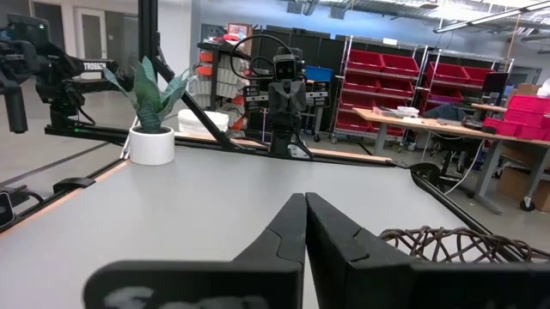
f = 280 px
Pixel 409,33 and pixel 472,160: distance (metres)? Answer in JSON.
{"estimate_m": 2.564}
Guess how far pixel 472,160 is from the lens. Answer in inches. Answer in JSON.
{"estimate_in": 123.0}
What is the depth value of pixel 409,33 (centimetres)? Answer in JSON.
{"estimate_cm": 460.6}
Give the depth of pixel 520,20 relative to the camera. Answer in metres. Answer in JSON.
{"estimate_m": 4.002}
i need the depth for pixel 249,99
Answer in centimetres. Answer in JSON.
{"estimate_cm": 59.3}
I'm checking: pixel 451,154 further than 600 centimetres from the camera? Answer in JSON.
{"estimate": false}
